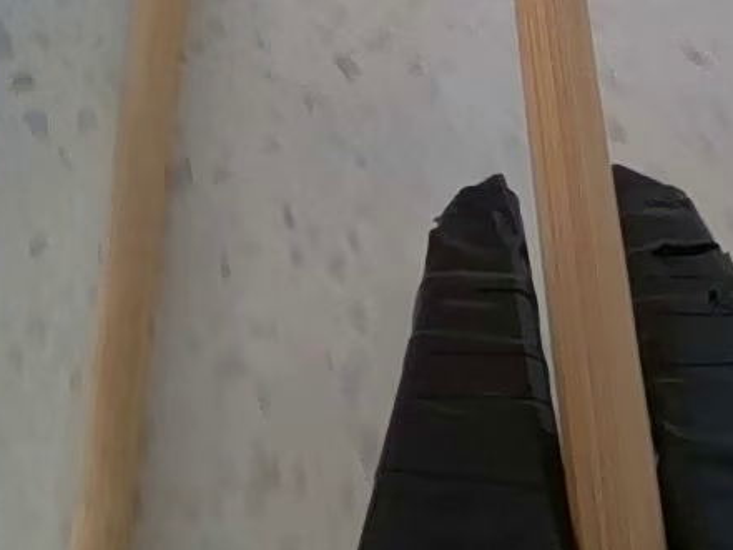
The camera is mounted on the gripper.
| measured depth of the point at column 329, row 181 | 15.3 cm. |
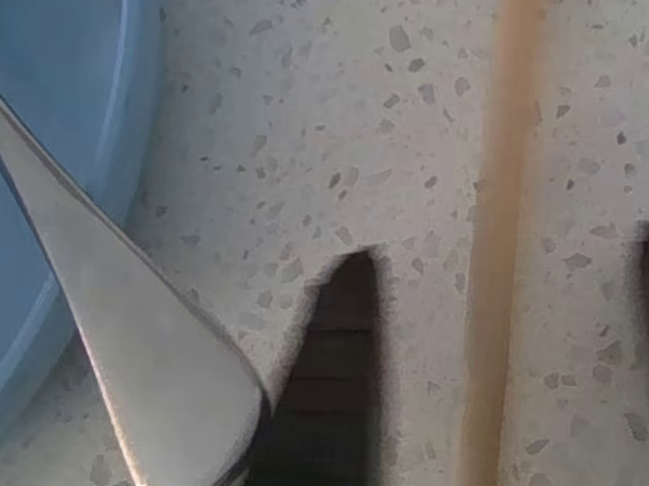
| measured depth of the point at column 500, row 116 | 14.0 cm. |
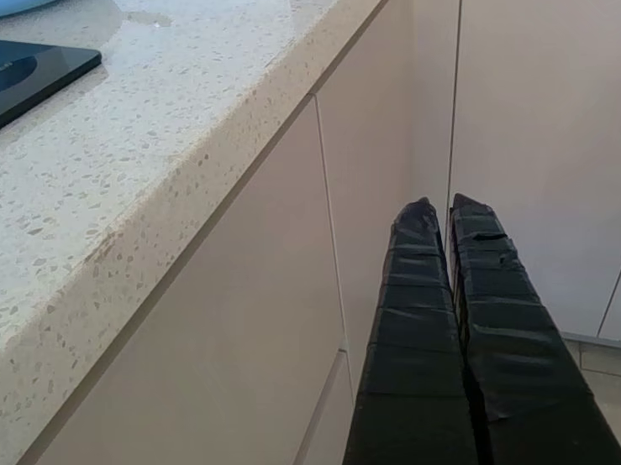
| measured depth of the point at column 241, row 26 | 36.9 cm. |
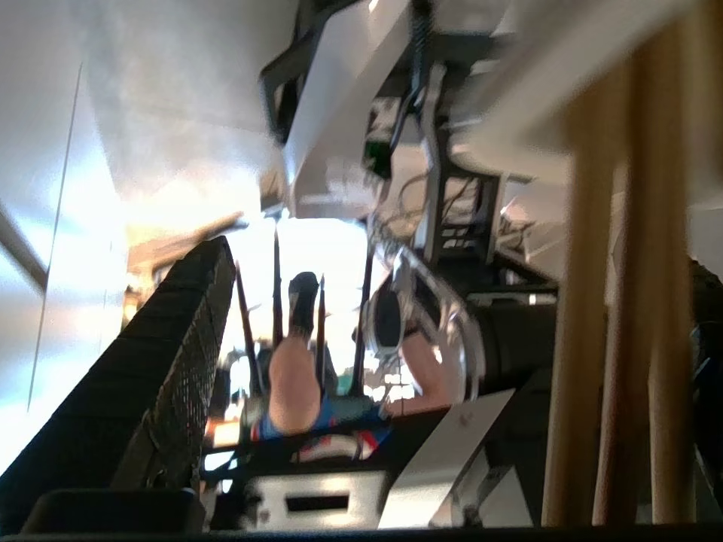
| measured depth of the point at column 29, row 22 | 52.6 cm. |
